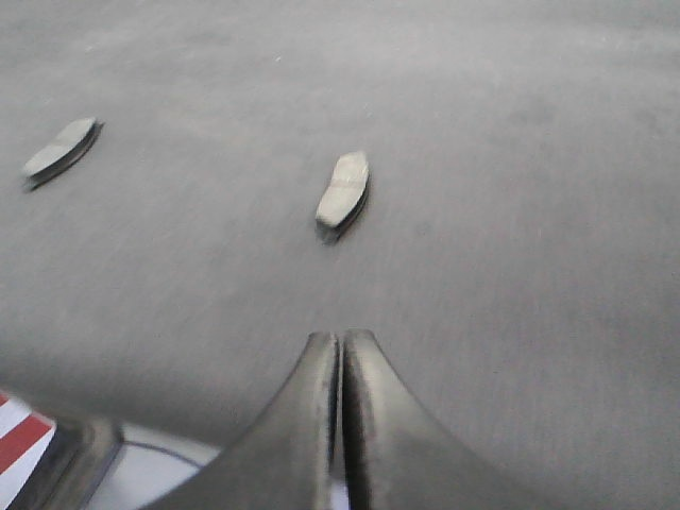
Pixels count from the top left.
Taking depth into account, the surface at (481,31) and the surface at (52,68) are twenty-two inches apart.
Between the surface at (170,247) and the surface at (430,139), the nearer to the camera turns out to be the surface at (170,247).
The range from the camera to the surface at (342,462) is thirteen inches.
